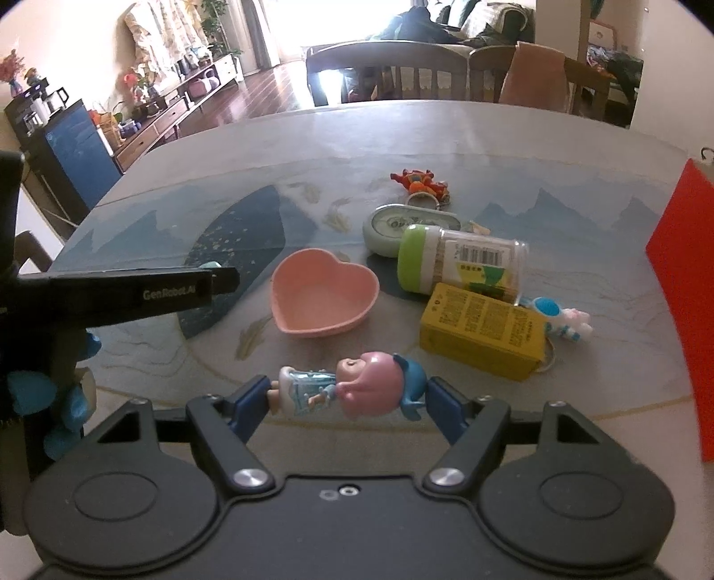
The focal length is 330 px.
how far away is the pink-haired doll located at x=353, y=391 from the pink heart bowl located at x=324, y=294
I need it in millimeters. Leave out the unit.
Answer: 100
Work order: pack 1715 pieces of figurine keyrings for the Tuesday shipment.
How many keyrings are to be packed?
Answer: The work order calls for 1715 pieces.
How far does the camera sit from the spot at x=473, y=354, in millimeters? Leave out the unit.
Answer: 174
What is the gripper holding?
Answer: It is holding a small doll-like figure with a pink and blue head.
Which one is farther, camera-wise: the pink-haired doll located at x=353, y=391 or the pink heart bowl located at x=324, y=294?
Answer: pink heart bowl
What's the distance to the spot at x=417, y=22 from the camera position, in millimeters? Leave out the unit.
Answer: 1395
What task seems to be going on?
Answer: The gripper seems to be picking up or moving small items on a table.
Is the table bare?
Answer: No, several items are on it.
